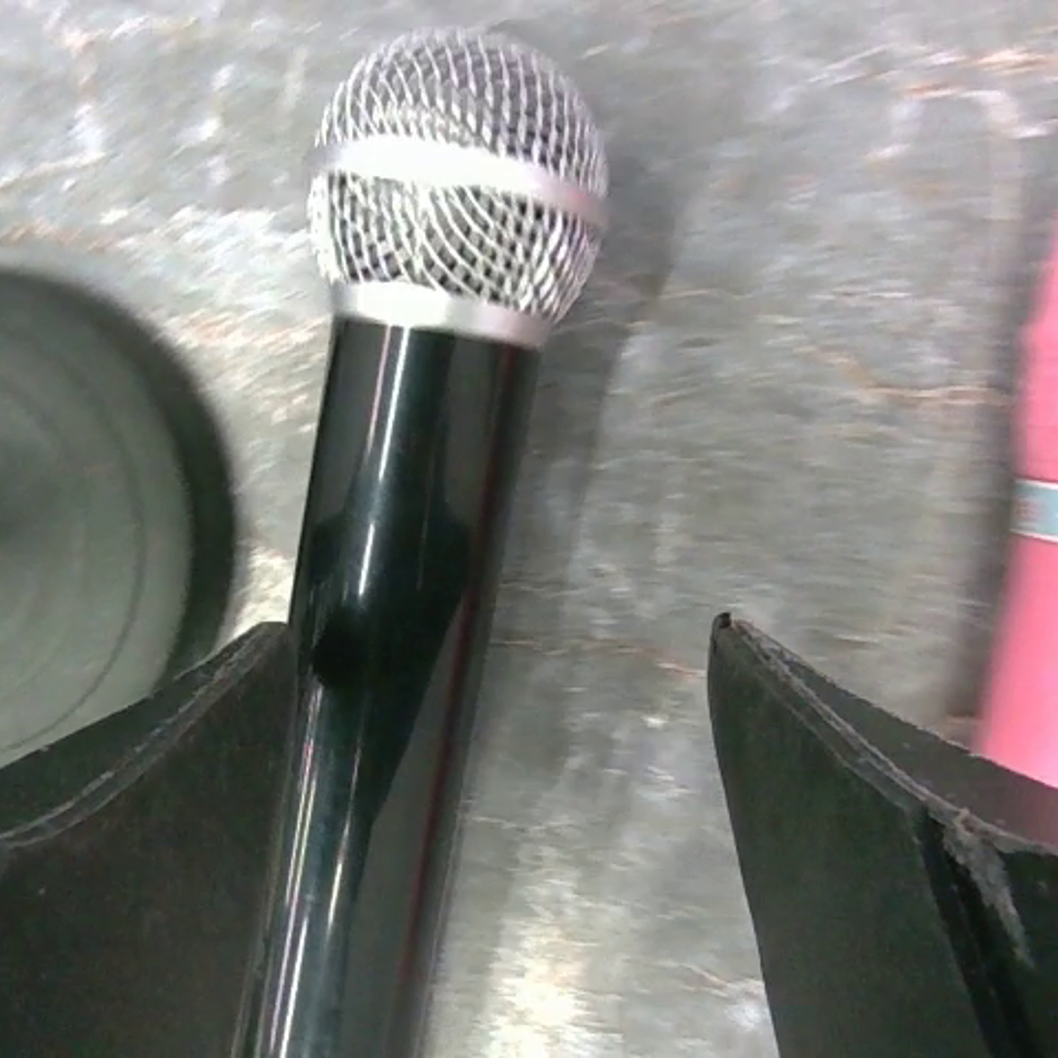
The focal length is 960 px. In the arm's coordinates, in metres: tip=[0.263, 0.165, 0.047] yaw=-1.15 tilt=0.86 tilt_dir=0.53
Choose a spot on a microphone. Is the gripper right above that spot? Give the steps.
Microphone: at (459, 159)
Spot straight below the gripper: (528, 610)
Gap right in the picture: about -0.005 m
Gap up in the picture: about 0.071 m
Picture right, in the arm's axes = (cos(yaw), sin(yaw)) = (cos(-1.15), sin(-1.15)) = (0.408, -0.913)
Picture up, in the arm's axes = (-sin(yaw), cos(yaw)) = (0.913, 0.408)
Move = gap right * picture right + gap up * picture up = -0.005 * (0.408, -0.913) + 0.071 * (0.913, 0.408) = (0.063, 0.034) m
New position = tip + move = (0.263, 0.165) + (0.063, 0.034) = (0.326, 0.199) m
Distance to move = sqrt(0.063^2 + 0.034^2) = 0.072 m
Lined up (within 0.02 m)? 0.072 >= 0.02, so no
